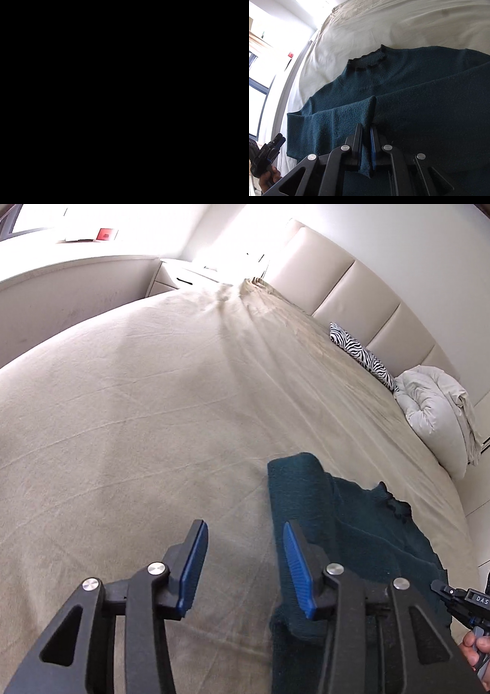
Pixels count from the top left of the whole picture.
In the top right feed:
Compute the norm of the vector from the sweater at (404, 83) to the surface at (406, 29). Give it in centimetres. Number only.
14.7
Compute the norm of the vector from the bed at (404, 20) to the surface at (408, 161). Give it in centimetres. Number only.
29.8
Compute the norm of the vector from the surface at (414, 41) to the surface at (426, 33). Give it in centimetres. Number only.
3.5
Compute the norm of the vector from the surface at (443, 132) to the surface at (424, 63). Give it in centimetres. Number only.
10.5
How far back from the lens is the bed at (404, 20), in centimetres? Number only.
22.1
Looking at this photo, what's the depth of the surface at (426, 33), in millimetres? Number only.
170
